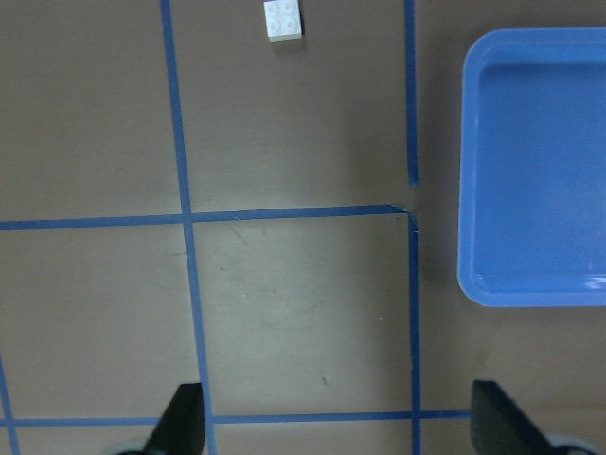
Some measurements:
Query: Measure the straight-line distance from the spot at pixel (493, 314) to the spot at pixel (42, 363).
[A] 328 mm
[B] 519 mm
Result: [B]
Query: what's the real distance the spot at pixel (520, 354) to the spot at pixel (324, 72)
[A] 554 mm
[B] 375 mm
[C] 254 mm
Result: [B]
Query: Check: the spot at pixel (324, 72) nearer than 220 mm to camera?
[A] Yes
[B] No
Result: [B]
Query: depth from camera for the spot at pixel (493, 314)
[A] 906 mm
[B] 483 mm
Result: [B]
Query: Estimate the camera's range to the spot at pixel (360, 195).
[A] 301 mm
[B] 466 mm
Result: [B]
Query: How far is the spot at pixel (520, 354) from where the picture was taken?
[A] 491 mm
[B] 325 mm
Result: [A]
